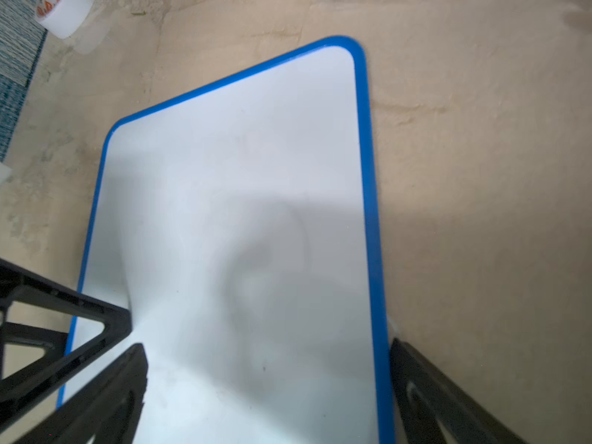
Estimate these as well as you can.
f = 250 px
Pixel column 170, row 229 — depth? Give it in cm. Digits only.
15.8
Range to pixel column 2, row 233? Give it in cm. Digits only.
24.5
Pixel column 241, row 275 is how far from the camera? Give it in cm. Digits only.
13.5
